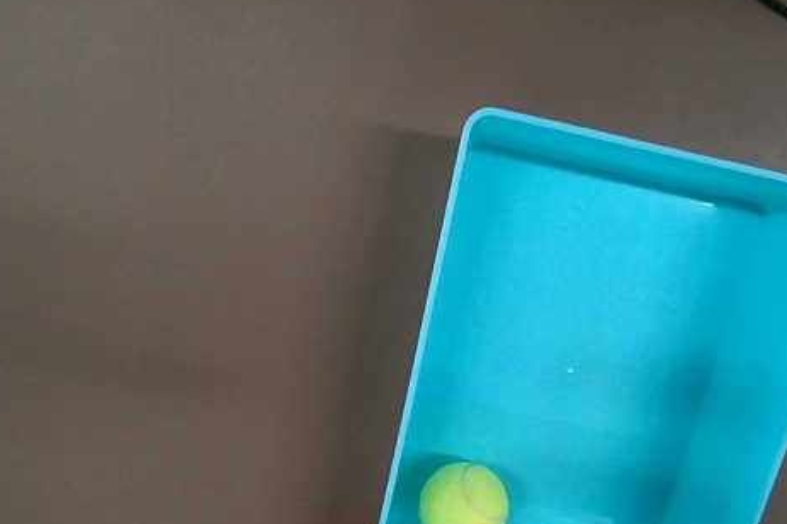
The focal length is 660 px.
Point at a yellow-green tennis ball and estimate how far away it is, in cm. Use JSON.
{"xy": [461, 502], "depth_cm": 46.5}
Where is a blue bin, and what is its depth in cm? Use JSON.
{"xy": [634, 300], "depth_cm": 48.7}
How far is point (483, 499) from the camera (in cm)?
46.8
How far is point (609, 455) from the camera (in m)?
0.519
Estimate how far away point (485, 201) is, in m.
0.467
